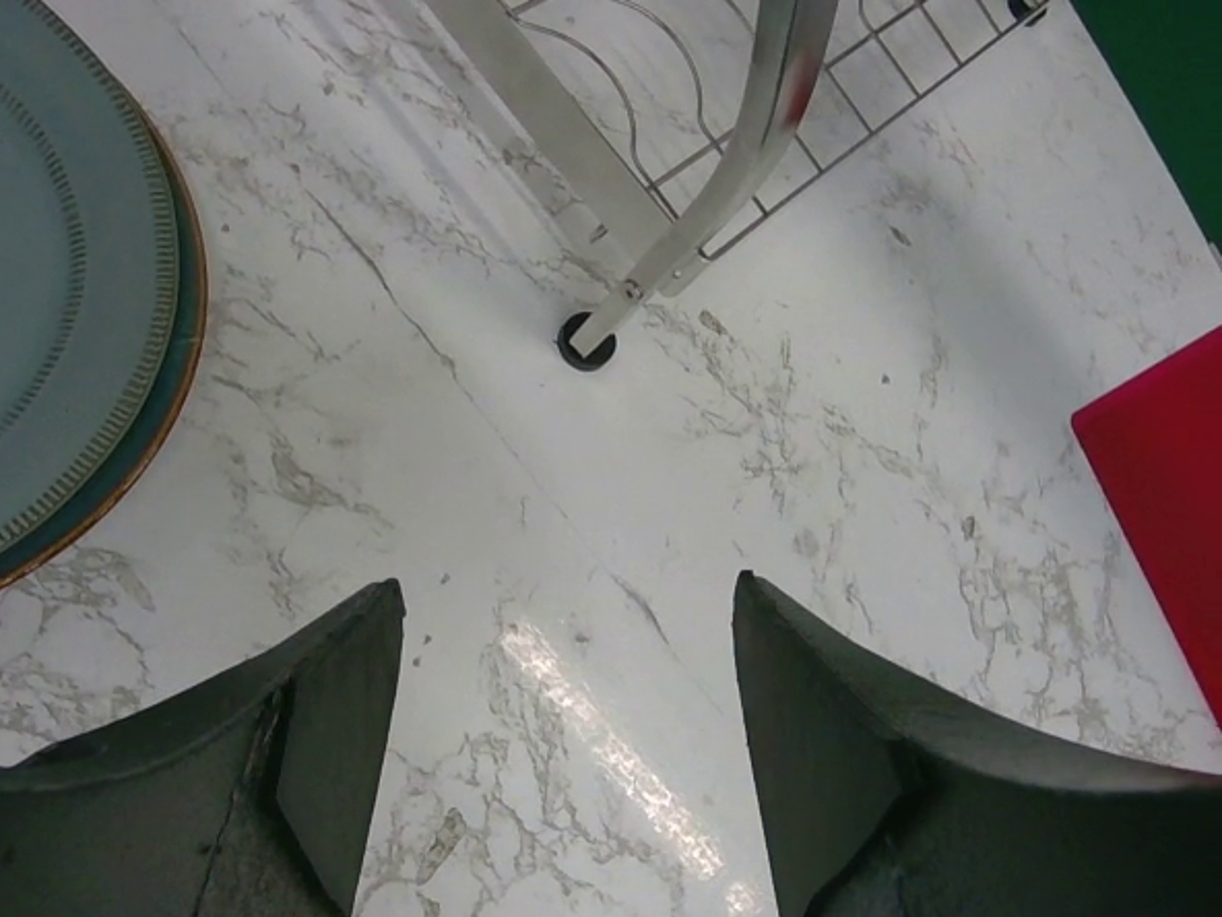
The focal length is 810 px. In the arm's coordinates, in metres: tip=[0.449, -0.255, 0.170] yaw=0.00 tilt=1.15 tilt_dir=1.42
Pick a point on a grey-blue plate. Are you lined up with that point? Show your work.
Grey-blue plate: at (40, 259)
Going straight down, the gripper lands at: (433, 651)
Gap right in the image ≈ -0.132 m
Gap up in the image ≈ 0.115 m
Image right, in the arm's axes = (cos(yaw), sin(yaw)) = (cos(0.00), sin(0.00)) = (1.000, 0.000)
Image up, in the arm's axes = (-sin(yaw), cos(yaw)) = (0.000, 1.000)
Move = gap right · image right + gap up · image up = -0.132 · (1.000, 0.000) + 0.115 · (0.000, 1.000) = (-0.132, 0.115) m
New position = tip + move = (0.449, -0.255) + (-0.132, 0.115) = (0.317, -0.140) m
Distance to move = √((-0.132)² + 0.115²) = 0.175 m
Lined up (within 0.02 m)? 0.175 ≥ 0.02, so no
